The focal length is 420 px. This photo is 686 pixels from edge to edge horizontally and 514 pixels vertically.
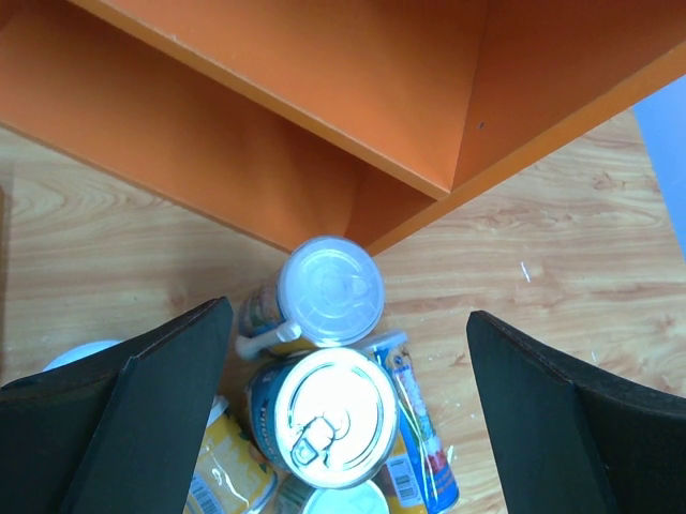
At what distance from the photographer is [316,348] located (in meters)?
0.267

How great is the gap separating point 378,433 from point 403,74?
0.741 ft

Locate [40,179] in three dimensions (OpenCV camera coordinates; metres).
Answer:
(-0.241, -0.064, 0.322)

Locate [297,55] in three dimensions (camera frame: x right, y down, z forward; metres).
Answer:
(-0.028, -0.110, 0.223)

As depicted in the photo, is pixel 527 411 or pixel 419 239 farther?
pixel 419 239

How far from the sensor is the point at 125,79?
36.2 centimetres

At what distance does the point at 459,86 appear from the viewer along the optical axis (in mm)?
273

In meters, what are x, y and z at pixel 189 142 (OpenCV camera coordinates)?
(-0.143, -0.105, 0.371)

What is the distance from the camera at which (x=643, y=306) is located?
1.984 feet

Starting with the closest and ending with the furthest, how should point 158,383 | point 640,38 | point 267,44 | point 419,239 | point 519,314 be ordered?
point 158,383, point 640,38, point 267,44, point 419,239, point 519,314

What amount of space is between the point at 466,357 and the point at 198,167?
32.8 cm

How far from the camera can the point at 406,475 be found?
0.323 metres

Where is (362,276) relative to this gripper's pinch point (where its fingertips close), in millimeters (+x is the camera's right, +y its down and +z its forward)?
(9, -9, 106)

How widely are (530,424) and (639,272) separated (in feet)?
2.168

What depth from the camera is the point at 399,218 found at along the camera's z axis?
298mm

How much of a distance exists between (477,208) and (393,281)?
0.161 m

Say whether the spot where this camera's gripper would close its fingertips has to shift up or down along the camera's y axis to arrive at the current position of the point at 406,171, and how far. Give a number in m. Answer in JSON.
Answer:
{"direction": "up", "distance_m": 0.069}

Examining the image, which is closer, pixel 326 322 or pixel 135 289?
pixel 326 322

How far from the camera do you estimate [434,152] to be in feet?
0.809

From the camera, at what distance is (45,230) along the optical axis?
1.031 ft

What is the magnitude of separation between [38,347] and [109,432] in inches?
11.05

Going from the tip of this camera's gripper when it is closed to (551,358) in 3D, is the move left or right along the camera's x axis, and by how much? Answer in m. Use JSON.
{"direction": "right", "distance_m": 0.047}

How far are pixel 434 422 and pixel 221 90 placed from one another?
38.2 centimetres

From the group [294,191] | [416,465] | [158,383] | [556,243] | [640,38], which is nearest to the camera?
[158,383]

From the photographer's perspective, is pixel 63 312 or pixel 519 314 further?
pixel 519 314

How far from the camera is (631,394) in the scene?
74 mm

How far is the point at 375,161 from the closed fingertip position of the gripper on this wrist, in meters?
0.114
